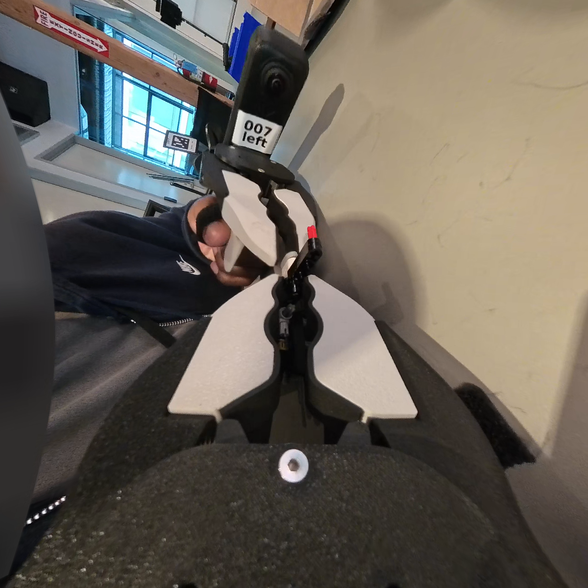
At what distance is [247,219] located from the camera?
5.96 inches

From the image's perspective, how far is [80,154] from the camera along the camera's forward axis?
10.465ft

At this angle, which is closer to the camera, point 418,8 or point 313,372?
point 313,372

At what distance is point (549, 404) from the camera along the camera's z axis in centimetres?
6.9

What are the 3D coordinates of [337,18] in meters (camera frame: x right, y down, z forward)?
(0.044, -0.278, 0.249)

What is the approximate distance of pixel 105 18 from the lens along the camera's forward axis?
10.921 feet

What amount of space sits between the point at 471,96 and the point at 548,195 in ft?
0.204

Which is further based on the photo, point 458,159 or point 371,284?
point 371,284

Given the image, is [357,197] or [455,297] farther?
[357,197]

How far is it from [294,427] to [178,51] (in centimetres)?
600.8

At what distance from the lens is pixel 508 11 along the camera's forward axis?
0.100m

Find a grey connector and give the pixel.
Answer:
(284, 321)

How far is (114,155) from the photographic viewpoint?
348.7 cm

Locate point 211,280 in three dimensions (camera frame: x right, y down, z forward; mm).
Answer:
(-115, -19, 345)

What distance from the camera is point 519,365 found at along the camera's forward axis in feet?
0.252

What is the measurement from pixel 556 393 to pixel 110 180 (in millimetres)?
4056

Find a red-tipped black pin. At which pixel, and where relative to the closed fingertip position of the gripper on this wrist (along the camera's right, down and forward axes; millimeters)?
(312, 235), offset (10, -21, -20)

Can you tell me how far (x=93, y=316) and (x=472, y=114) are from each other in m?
0.346

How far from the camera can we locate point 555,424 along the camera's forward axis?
0.068 m
